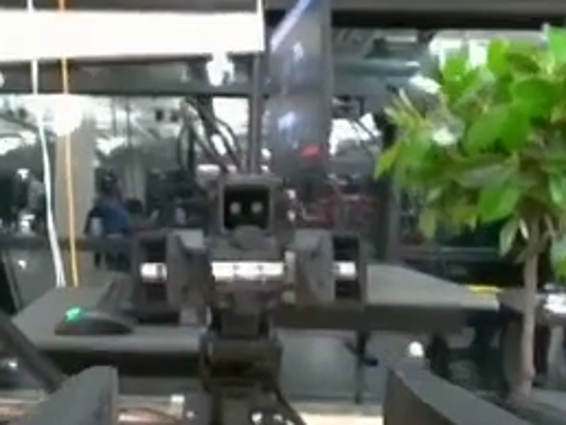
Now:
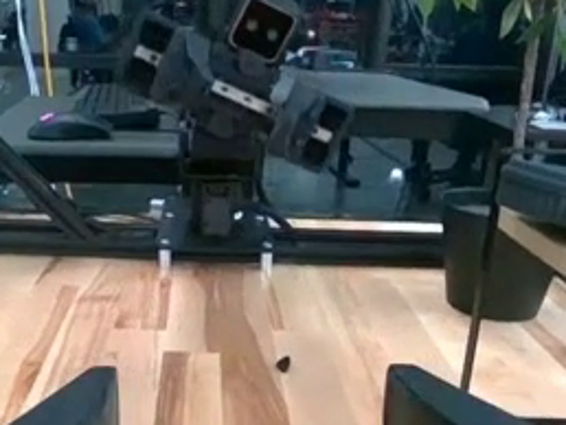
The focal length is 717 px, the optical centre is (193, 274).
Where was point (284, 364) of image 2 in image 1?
out of view
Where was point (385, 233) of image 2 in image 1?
out of view
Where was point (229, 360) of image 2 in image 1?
out of view
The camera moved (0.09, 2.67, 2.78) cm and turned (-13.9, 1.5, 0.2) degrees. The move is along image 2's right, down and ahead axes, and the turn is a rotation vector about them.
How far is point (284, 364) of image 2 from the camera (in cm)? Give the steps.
Same point in image 1: out of view, so can't triangulate
Depth ≈ 54.0 cm
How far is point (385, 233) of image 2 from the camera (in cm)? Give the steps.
Same point in image 1: out of view, so can't triangulate
Depth ≈ 82.6 cm
